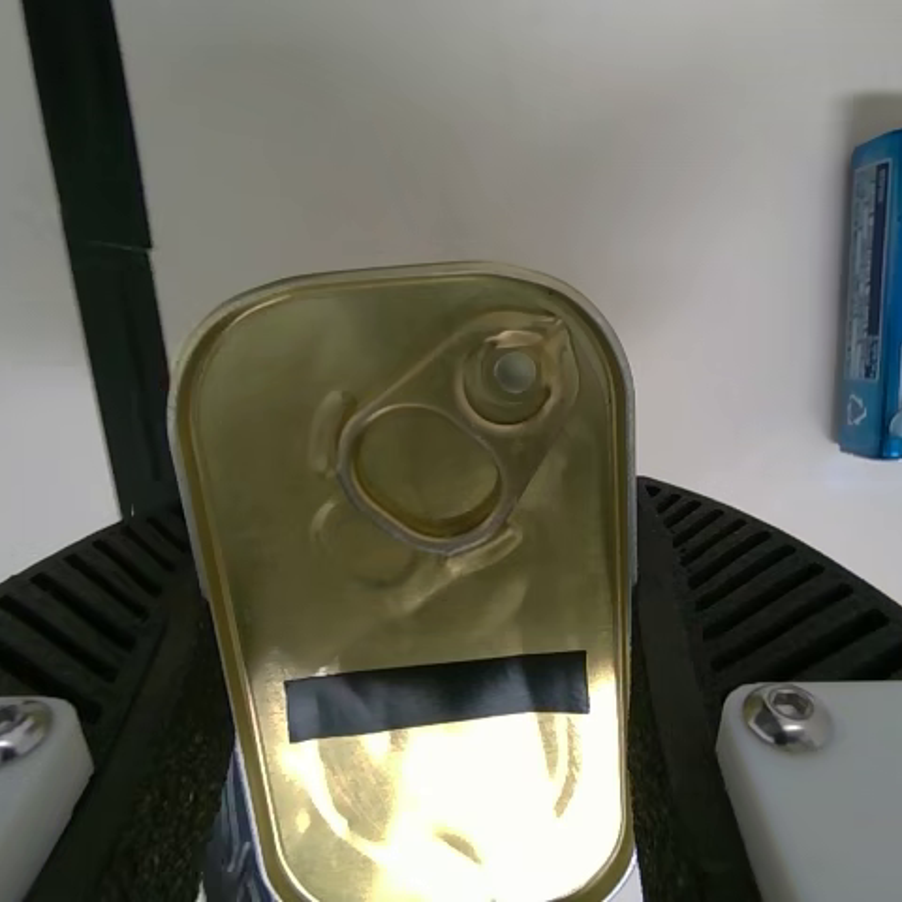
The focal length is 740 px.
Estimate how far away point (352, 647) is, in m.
0.092
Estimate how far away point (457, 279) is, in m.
0.085
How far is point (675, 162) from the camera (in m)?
0.182
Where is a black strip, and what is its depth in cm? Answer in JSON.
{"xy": [91, 207], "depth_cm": 17.2}
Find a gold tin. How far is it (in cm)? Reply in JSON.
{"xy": [427, 619], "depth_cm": 9.2}
